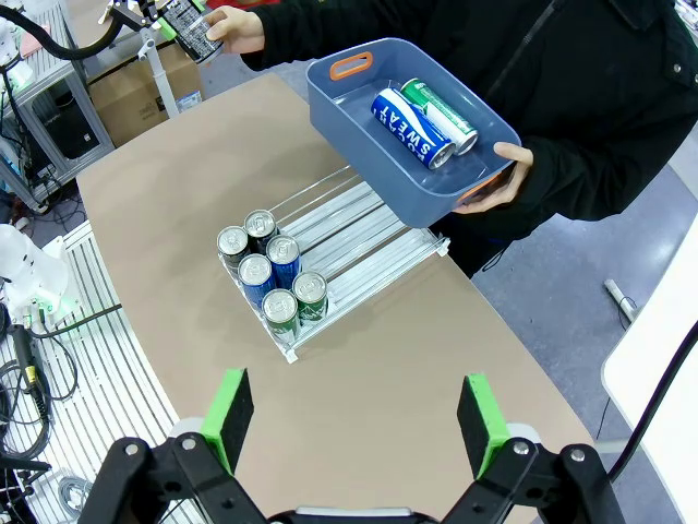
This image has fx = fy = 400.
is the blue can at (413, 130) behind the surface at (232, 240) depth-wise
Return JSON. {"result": false}
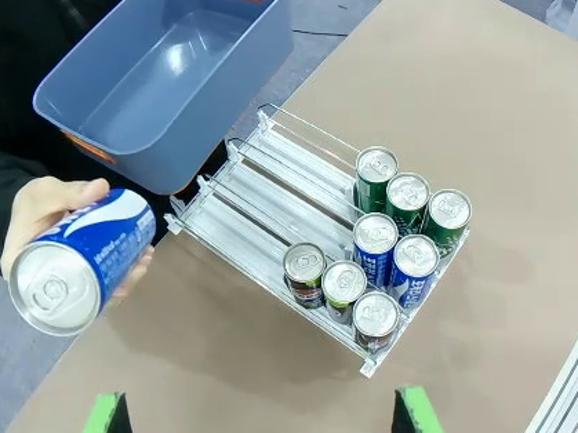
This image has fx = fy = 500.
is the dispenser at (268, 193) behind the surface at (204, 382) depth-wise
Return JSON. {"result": true}
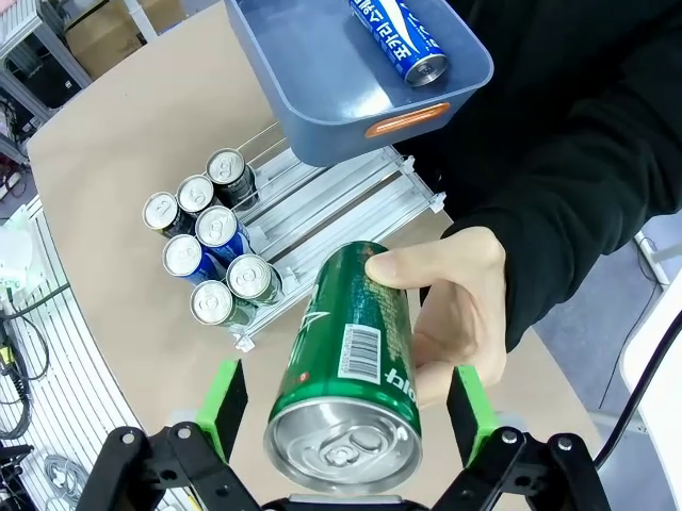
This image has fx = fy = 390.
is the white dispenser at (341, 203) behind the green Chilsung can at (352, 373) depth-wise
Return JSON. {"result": true}
